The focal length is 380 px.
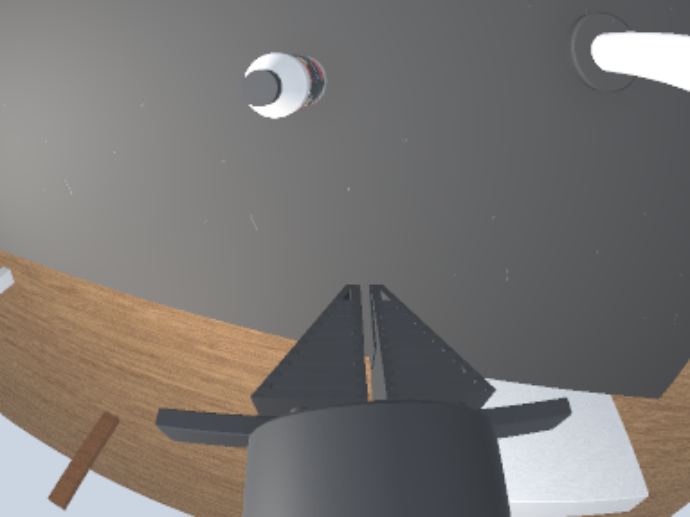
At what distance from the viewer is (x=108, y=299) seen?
185.3 centimetres

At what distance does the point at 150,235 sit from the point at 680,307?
822 mm

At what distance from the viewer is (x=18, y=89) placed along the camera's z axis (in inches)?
16.00

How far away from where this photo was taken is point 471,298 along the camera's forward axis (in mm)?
474

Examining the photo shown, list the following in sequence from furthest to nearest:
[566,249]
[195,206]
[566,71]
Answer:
1. [195,206]
2. [566,249]
3. [566,71]

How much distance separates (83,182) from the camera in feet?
1.553

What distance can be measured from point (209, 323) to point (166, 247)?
139.9 centimetres

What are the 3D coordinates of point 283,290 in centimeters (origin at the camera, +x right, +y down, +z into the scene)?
(-8.4, 4.4, 51.1)

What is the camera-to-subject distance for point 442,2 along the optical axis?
31.4 cm

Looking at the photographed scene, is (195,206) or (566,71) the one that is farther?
(195,206)

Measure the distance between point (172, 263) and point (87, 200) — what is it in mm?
177

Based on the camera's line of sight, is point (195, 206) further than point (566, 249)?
Yes

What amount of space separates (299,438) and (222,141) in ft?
1.368

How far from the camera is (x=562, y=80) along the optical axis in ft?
1.080

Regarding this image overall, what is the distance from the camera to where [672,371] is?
1.598 ft

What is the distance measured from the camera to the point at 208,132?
41.6cm

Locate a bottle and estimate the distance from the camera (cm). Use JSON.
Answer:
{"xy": [285, 83], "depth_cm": 27.9}

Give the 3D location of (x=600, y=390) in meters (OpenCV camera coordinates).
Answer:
(0.445, 0.226, 0.524)
